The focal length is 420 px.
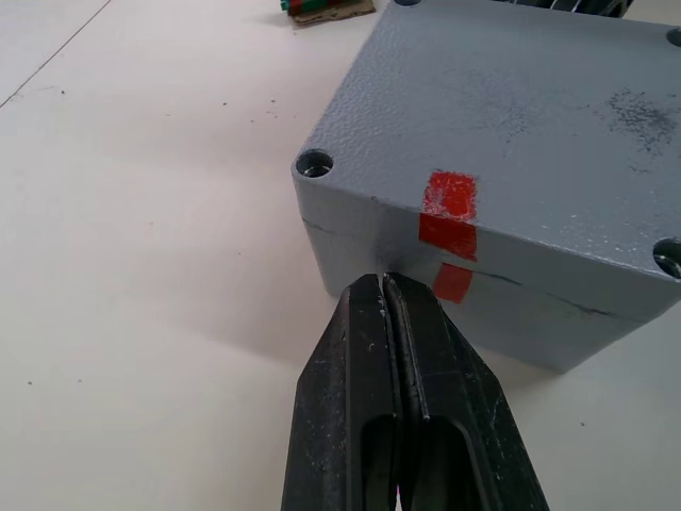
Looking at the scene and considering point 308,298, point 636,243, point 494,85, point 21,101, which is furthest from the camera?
point 21,101

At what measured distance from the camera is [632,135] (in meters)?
0.082

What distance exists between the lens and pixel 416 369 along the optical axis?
2.51 inches

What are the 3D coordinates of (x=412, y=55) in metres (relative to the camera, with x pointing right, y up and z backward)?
(0.017, 0.047, -0.098)

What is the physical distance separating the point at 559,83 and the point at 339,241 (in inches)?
2.34

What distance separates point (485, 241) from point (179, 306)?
102mm

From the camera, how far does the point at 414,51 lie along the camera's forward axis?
3.91 inches

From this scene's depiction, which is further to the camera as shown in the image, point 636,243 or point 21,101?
point 21,101

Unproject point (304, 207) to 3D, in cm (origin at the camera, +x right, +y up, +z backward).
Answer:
(-0.8, 1.0, -8.9)

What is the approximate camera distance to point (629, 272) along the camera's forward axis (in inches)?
2.68

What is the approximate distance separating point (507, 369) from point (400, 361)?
61 mm

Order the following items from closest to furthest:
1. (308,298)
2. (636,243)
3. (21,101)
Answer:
(636,243) → (308,298) → (21,101)

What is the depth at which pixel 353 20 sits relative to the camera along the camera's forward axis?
207mm

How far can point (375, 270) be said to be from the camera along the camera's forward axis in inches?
3.93

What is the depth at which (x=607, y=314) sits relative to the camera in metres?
0.080

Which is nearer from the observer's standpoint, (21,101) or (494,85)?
(494,85)

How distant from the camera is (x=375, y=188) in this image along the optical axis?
3.07 inches

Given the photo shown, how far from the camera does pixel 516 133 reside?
8.4 centimetres

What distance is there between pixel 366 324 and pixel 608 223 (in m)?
0.046

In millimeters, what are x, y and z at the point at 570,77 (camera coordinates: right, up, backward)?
(51, 39, -92)

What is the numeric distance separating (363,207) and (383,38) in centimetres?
4.9

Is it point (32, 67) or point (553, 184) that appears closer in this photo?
point (553, 184)
